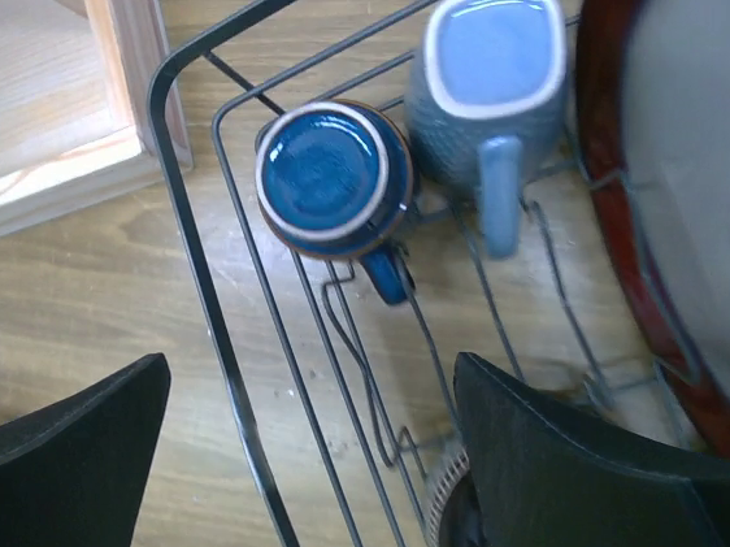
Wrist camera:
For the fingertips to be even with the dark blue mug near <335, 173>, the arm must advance 3 inches.
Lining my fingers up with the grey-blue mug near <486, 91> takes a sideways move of 2 inches to the right.
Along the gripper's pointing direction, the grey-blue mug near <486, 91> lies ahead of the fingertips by 3 inches.
